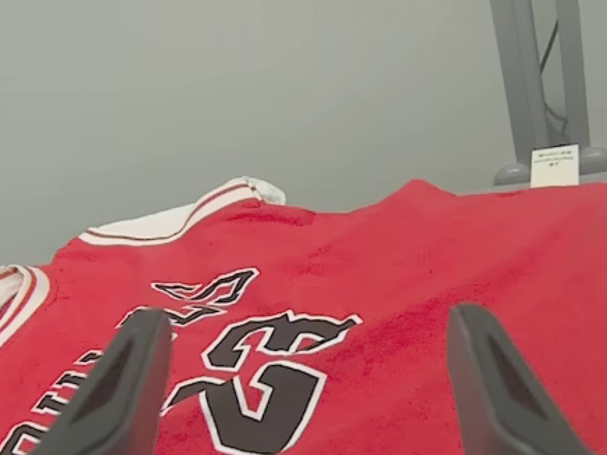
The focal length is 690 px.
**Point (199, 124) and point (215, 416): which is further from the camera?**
point (199, 124)

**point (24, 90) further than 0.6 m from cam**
yep

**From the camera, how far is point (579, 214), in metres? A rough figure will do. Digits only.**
0.32

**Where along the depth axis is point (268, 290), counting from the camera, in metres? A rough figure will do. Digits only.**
0.34

